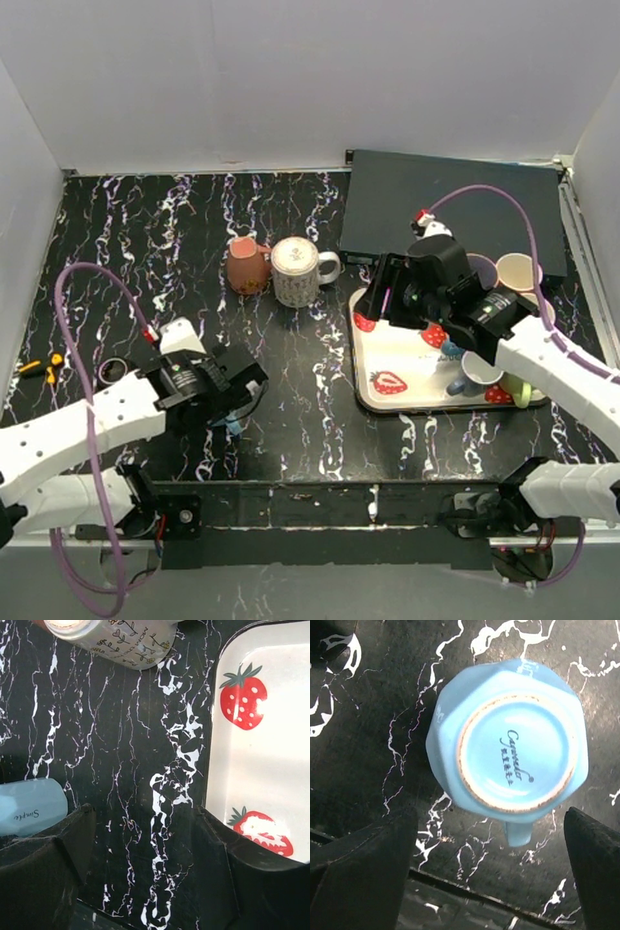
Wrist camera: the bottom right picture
In this photo, of point [422, 691] and the upside-down blue mug at [508, 746], the more distant one is point [422, 691].
Point [331, 820] appears at a camera distance of 23.9cm.
Measured from the camera, point [438, 904] is 26.0cm away.
The z-distance from the camera to point [540, 749] is 11.0cm.
The distance between the lens and point [540, 859] is 24.6cm.
